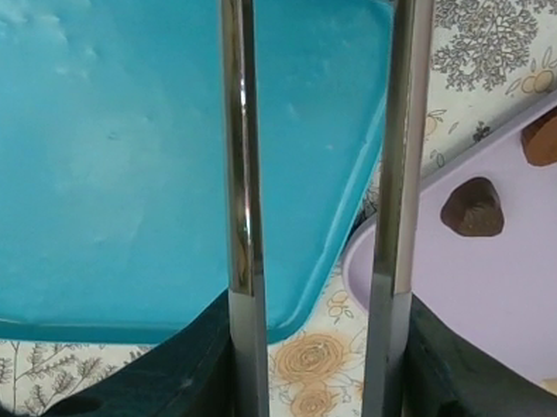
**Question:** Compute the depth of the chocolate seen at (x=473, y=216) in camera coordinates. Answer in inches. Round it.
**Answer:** 12 in.

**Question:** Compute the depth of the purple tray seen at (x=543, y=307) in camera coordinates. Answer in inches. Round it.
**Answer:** 15 in.

